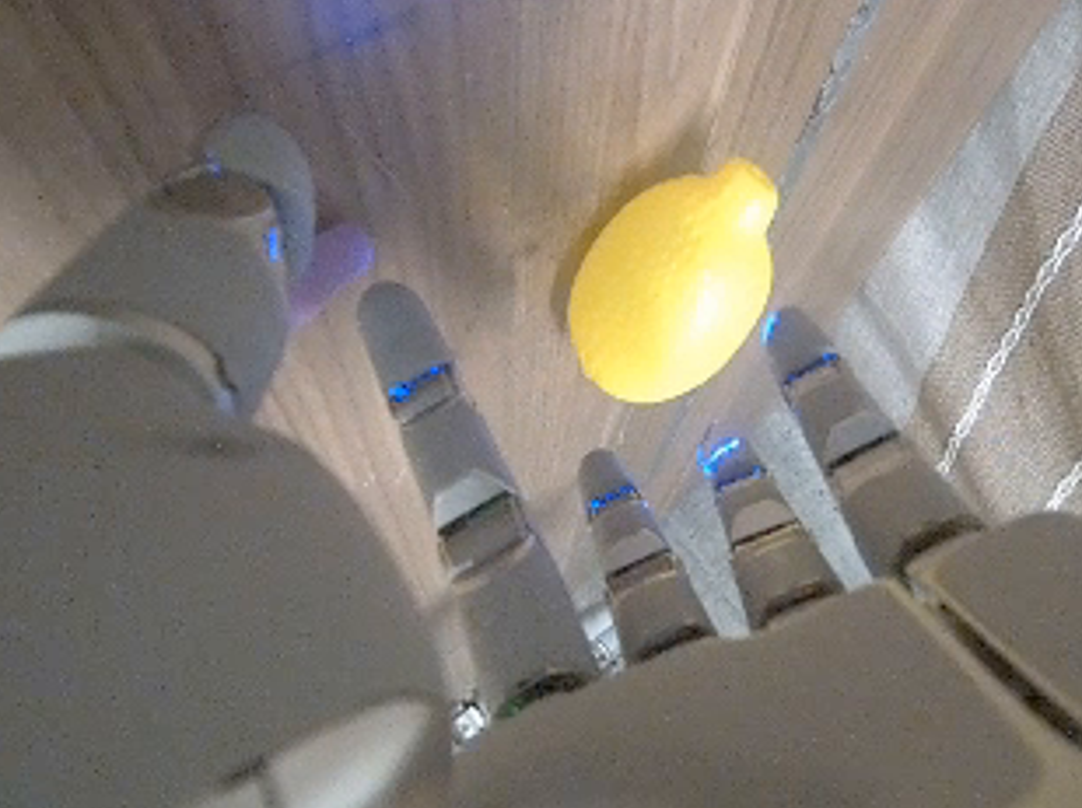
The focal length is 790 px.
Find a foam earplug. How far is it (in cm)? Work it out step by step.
Location: (670, 285)
Edges: (590, 381), (769, 175)
Apparent size = sqrt((769 - 590)^2 + (381 - 175)^2) = 273 px
Real size ≈ 8.0 cm
Distance = focal length * real size / apparent size = 790 * 8.0 / 273 = 23.2 cm
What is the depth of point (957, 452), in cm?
75.7
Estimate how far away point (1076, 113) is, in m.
0.495
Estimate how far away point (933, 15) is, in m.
0.323
